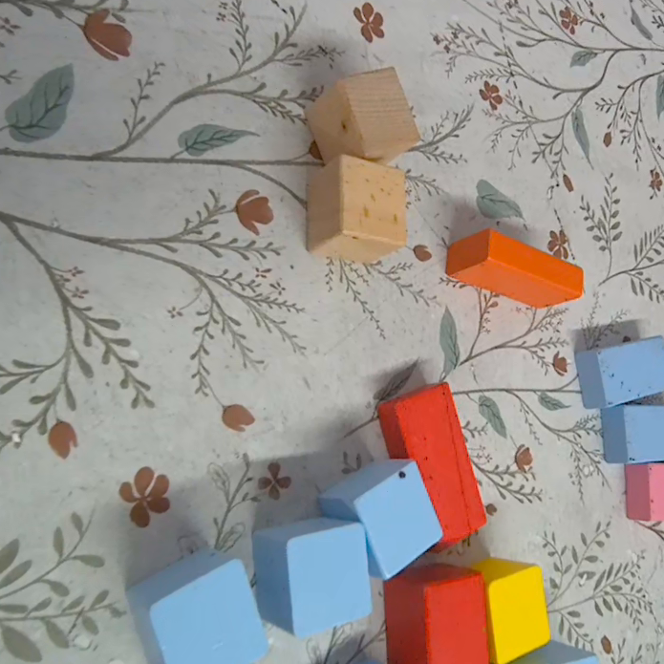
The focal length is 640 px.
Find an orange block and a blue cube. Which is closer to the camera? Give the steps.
Orange block: pixel (497, 265), depth ≈ 28.6 cm
Blue cube: pixel (191, 603), depth ≈ 19.2 cm
Comparison: 19.2 < 28.6
Closer: blue cube
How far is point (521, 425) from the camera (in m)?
0.319
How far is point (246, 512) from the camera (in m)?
0.234
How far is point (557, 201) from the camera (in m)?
0.357
